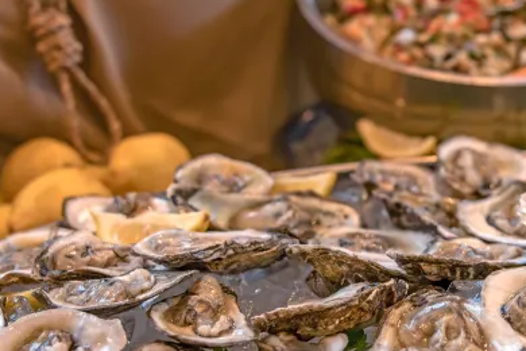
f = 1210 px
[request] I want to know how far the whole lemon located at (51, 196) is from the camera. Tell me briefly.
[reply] Roughly 87.5 centimetres from the viewpoint.
